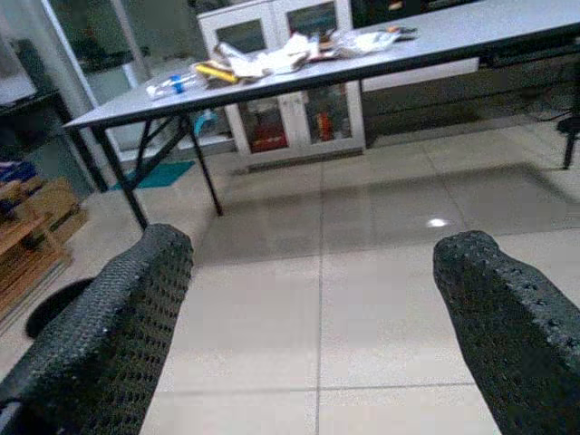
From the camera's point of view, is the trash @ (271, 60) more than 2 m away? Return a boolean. false
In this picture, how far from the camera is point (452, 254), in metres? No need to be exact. That's 0.09 m.
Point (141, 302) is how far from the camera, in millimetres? I'd estimate 71 mm.
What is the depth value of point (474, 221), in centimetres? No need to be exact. 137 cm.
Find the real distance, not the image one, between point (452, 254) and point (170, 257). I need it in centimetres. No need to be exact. About 7 cm apart.
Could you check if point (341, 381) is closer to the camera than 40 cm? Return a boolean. false
